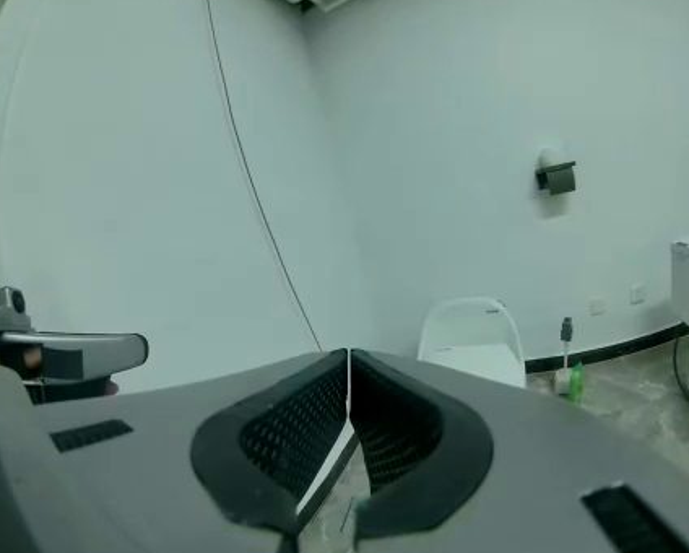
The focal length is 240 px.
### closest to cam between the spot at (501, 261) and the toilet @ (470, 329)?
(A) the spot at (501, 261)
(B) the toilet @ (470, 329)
B

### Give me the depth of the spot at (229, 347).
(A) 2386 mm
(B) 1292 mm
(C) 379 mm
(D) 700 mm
D

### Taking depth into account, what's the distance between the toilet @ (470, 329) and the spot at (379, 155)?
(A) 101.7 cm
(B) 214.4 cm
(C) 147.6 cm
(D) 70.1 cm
A

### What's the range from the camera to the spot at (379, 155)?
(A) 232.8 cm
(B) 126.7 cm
B

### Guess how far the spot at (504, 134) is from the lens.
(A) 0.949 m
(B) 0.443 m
A

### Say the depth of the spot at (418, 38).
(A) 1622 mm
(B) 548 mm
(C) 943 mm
C

